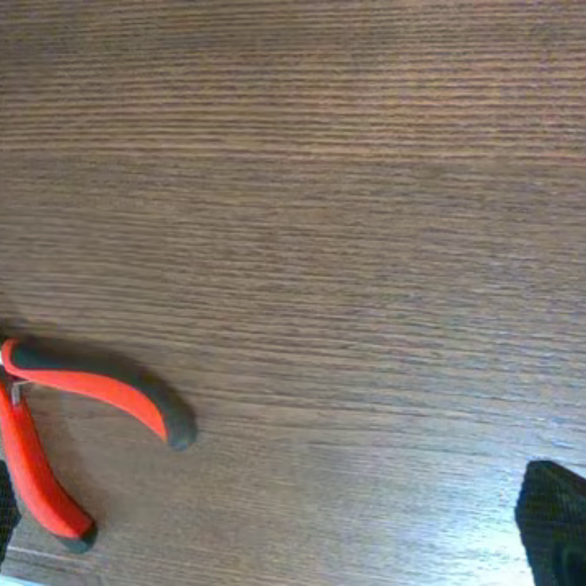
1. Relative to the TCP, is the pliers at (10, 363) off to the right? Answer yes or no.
No
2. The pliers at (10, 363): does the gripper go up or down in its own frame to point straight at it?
down
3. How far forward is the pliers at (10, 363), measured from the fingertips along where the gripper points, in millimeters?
100
